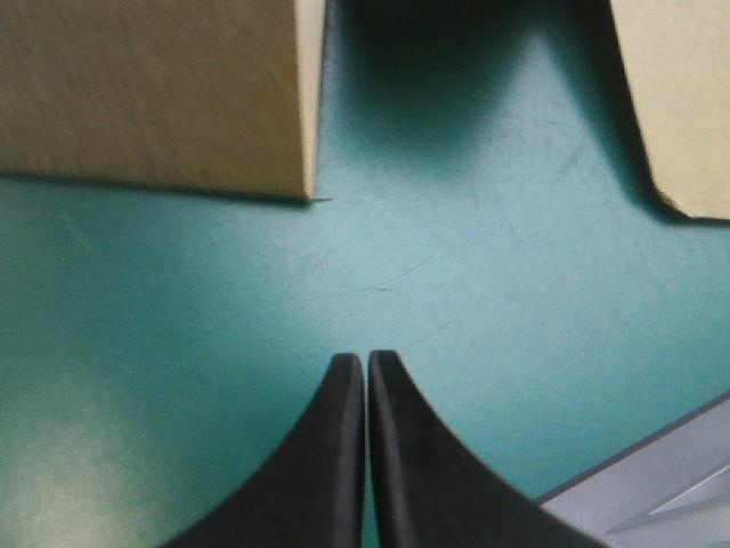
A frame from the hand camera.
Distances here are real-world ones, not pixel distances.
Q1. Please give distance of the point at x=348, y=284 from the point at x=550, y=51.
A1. approx 12.6 cm

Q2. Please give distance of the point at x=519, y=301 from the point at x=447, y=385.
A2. approx 4.1 cm

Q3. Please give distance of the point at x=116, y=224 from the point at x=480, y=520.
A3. approx 17.2 cm

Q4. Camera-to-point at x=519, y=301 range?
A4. The depth is 20.7 cm.

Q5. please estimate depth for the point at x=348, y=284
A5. Roughly 20.2 cm from the viewpoint.

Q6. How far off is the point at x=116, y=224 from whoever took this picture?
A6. 19.8 cm or so.

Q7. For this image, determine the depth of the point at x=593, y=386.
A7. Somewhere near 20.3 cm.

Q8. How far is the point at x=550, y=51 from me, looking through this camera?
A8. Roughly 22.9 cm from the viewpoint.

